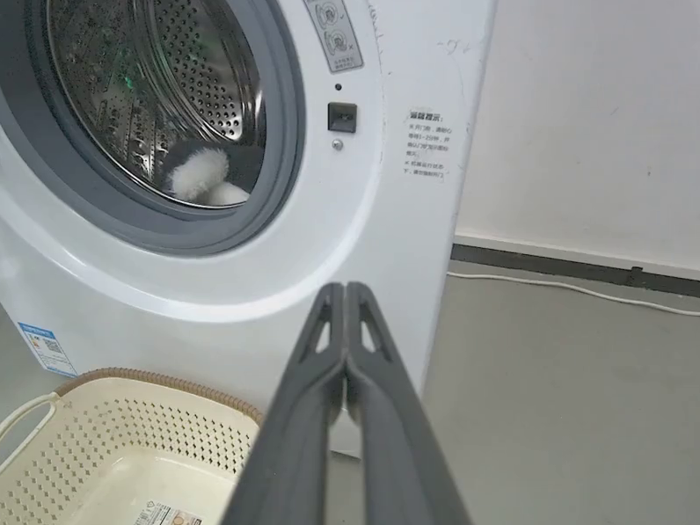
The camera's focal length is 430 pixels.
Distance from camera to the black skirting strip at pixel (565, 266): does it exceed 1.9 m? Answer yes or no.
No

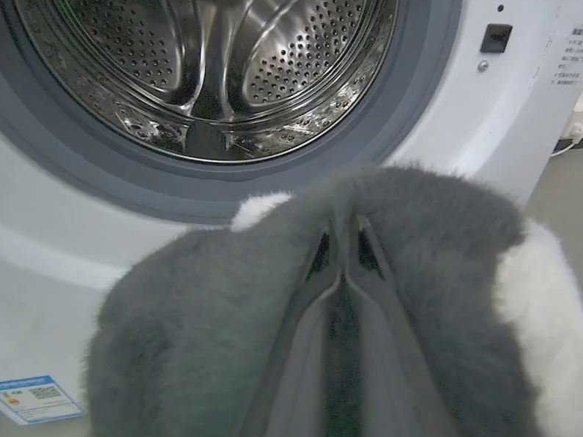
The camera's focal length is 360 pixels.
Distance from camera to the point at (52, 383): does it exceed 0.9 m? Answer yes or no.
No

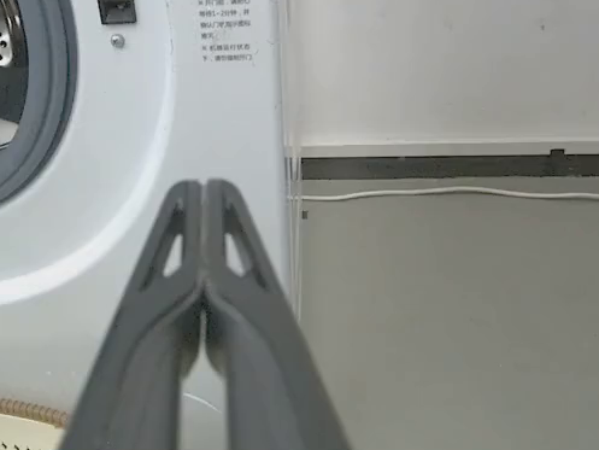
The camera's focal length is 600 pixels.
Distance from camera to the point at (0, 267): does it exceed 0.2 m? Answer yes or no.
Yes

